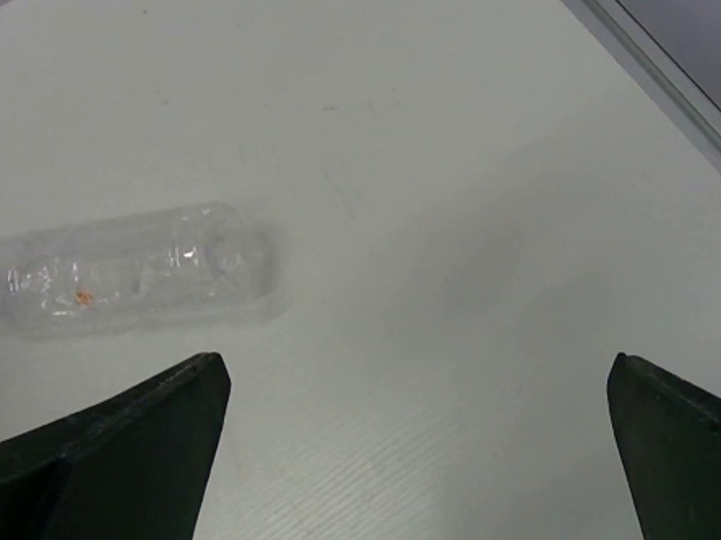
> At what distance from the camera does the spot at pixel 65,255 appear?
42.9cm
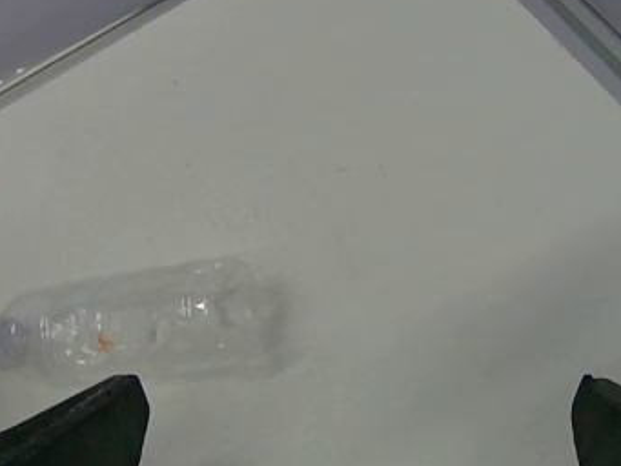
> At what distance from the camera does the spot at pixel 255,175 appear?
52.3cm
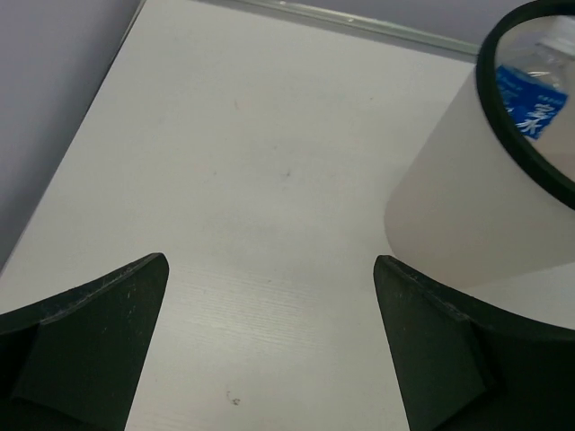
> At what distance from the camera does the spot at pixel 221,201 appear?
44.0cm
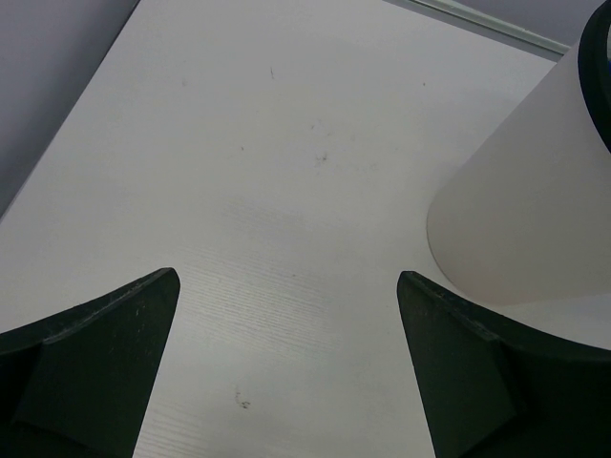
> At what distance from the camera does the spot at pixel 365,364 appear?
36.6cm
